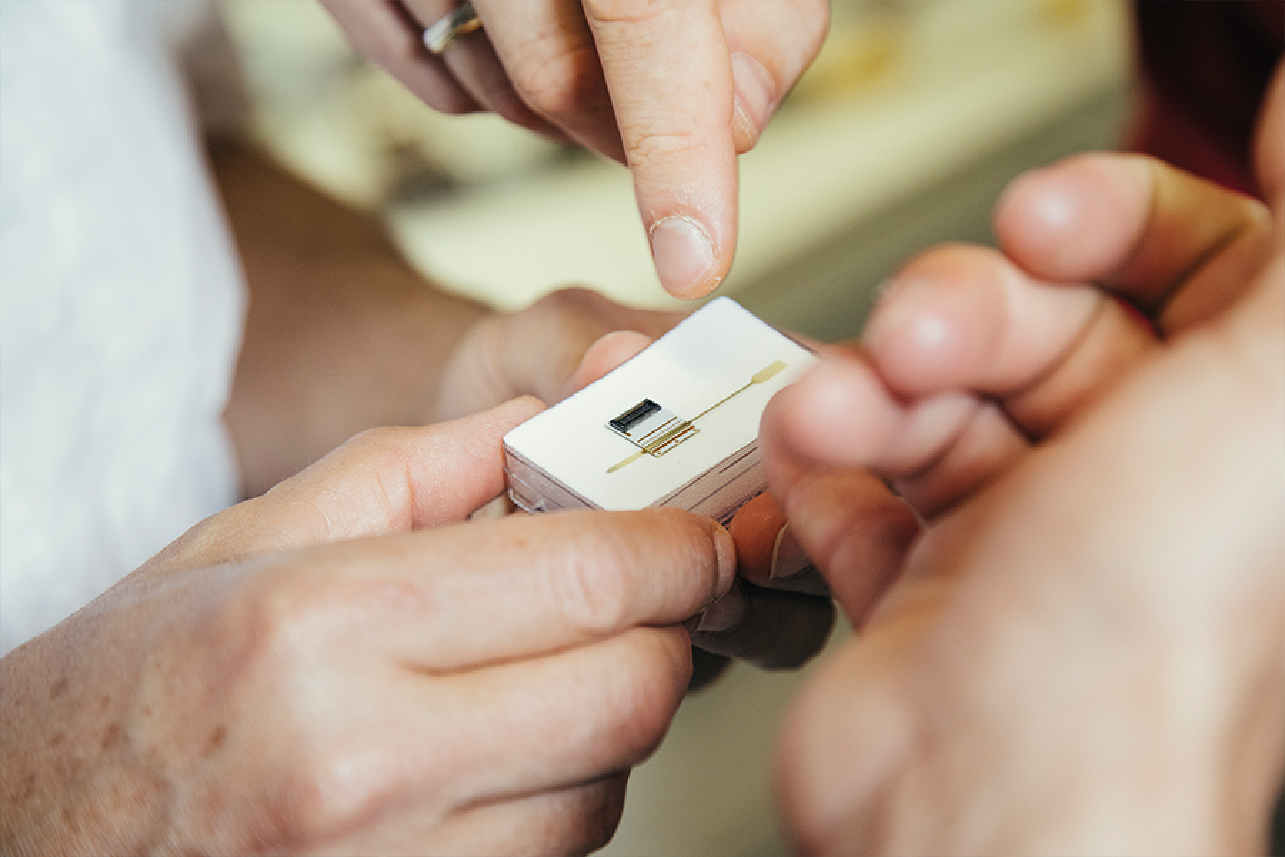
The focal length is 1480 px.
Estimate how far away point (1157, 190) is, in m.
0.177
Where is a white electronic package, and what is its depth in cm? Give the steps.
Pixel: (661, 423)
Edges: (513, 500), (807, 349)
Size in the image = sqrt((807 - 513)^2 + (500 - 349)^2) = 331 px
Real size: about 4.9 cm
Distance = focal length * real size / size in the image = 1480 * 4.9 / 331 = 21.9 cm
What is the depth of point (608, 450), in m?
0.217
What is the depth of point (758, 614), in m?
0.212
